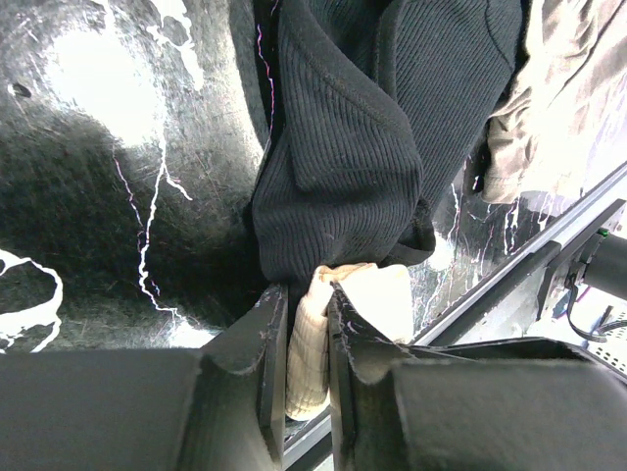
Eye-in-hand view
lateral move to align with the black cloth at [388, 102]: right by 2.5 cm
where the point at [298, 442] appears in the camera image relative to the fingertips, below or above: below
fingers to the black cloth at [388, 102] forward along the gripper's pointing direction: 2.9 cm
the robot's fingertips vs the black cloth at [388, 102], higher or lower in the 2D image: lower
